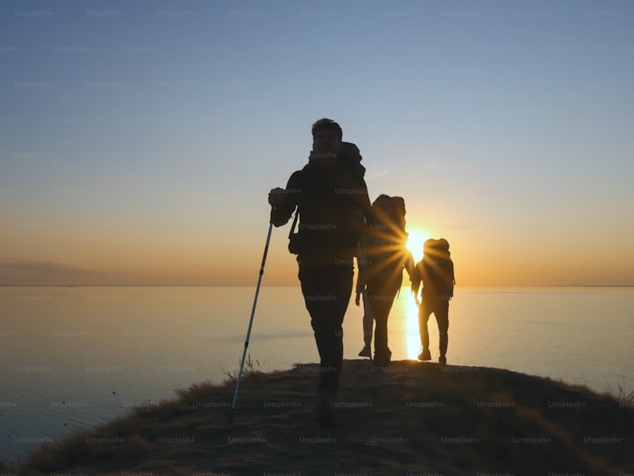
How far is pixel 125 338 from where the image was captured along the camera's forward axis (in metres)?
49.0

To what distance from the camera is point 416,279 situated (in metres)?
13.1

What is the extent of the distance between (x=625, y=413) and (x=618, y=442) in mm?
1285

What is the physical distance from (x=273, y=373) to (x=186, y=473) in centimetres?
633

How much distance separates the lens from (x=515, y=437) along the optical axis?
812 cm

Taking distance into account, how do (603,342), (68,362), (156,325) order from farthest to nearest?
(156,325) → (603,342) → (68,362)

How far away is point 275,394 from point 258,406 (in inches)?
32.2

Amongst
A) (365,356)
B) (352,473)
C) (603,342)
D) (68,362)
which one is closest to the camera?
(352,473)

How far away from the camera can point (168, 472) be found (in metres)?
5.51

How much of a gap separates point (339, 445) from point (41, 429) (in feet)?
52.6

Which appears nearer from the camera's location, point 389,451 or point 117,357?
point 389,451

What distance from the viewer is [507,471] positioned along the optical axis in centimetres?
714

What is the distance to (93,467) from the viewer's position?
6.33 metres

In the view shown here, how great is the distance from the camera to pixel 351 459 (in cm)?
590

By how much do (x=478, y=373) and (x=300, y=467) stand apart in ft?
24.2

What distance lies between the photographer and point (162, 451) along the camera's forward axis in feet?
21.6

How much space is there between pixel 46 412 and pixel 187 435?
1735 cm

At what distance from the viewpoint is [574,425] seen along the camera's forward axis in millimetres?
10945

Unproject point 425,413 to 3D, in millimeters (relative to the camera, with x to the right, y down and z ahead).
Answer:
(1453, 2352, 7883)

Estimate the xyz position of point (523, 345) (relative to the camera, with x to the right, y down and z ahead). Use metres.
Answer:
(16.72, 8.74, 47.22)

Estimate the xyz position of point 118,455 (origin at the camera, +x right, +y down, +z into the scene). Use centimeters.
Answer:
(-214, 236, 659)

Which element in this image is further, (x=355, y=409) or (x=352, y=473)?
(x=355, y=409)

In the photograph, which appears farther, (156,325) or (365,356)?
(156,325)
